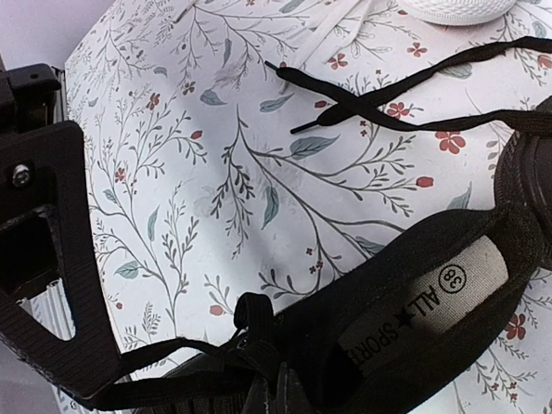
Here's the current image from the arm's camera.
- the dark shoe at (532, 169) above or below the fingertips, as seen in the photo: above
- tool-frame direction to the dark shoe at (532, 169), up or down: up
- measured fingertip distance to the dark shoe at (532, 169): 124 mm
